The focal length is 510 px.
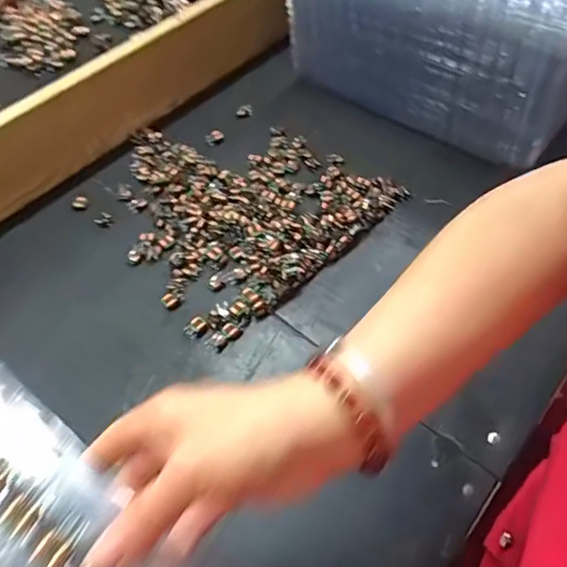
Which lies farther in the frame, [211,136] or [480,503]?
[211,136]

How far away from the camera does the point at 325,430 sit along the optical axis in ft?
0.716

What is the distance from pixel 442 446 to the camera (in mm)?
420

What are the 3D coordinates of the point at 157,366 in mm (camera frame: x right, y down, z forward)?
(-116, 76, 481)

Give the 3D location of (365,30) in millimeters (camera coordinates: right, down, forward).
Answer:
(96, -294, 579)

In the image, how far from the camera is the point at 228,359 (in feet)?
1.586

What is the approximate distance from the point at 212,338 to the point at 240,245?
0.110 meters

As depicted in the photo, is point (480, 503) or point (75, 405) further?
point (75, 405)

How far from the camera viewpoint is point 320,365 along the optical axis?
23.9 cm

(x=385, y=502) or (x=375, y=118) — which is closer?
(x=385, y=502)

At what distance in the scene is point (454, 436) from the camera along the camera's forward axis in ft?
1.387

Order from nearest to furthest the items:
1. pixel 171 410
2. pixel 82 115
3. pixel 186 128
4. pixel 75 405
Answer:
pixel 171 410 < pixel 75 405 < pixel 82 115 < pixel 186 128

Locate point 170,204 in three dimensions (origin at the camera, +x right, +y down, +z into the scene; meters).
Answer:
(-0.130, -0.091, 0.590)

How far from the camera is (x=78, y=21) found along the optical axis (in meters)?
0.840

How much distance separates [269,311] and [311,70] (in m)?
0.360

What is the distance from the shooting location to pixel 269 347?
48.6 cm

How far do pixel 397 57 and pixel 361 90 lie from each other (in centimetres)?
7.3

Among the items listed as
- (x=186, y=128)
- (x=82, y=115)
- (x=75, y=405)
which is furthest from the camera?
(x=186, y=128)

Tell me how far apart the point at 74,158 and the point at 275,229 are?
0.284 metres

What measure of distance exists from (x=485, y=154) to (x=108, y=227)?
1.439 feet

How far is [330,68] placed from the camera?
0.651 m

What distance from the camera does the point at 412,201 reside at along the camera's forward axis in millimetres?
567

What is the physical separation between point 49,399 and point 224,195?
10.71 inches
